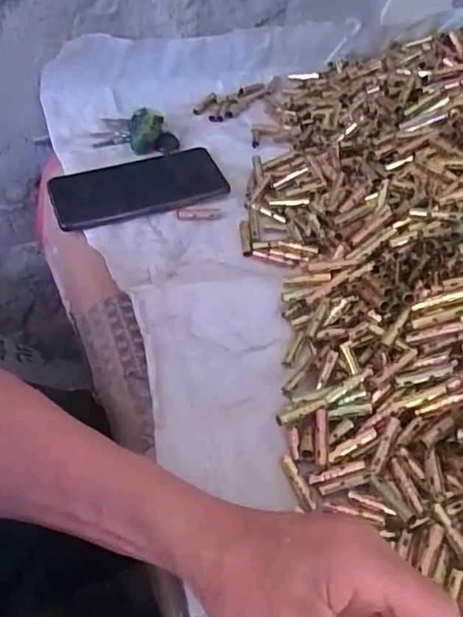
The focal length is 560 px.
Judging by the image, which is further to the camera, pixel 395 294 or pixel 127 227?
pixel 127 227

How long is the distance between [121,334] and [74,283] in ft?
0.318

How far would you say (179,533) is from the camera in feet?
0.860

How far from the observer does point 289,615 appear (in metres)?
0.232

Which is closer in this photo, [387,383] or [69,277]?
[387,383]

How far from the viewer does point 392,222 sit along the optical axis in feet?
1.495

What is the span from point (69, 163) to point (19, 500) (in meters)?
0.369

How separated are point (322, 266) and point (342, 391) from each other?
106mm

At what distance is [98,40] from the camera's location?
1.904 ft

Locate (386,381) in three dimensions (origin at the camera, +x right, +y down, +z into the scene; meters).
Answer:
(0.108, 0.051, 0.393)

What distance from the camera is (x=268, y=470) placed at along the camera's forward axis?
1.220ft

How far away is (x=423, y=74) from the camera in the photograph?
1.948 ft

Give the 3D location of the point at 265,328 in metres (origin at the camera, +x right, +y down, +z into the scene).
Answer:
(0.027, 0.016, 0.446)

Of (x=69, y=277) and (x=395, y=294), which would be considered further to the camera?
(x=69, y=277)

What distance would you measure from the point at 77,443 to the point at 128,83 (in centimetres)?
45.1

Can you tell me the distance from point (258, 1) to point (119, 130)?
0.209 m

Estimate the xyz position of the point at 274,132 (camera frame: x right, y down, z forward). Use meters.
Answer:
(0.047, -0.193, 0.619)

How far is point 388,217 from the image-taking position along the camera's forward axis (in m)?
0.451

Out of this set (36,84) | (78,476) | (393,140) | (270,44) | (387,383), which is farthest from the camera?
(270,44)

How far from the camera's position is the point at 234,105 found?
0.659 metres

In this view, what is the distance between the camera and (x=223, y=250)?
50.8cm

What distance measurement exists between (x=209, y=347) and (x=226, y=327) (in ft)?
0.073

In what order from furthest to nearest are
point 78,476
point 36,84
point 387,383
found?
point 36,84 > point 387,383 > point 78,476
